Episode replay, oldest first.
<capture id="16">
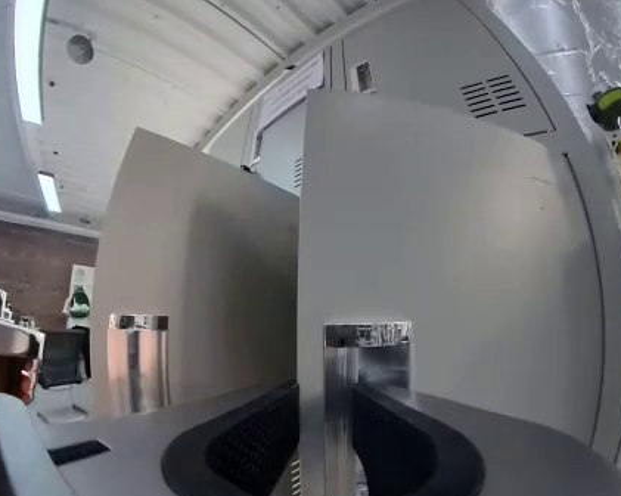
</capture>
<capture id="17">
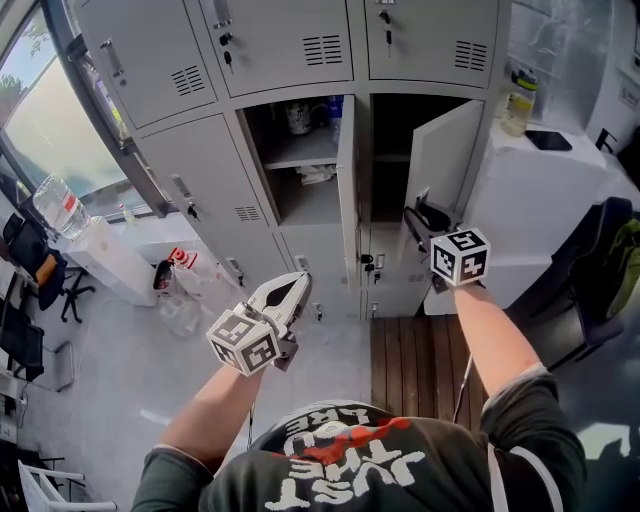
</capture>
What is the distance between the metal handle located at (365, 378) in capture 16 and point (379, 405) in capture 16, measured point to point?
2.3 centimetres

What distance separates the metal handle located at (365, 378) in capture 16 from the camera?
9.9 centimetres

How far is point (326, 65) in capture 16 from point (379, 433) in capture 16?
60.7 centimetres

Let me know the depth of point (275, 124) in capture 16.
50.8 centimetres

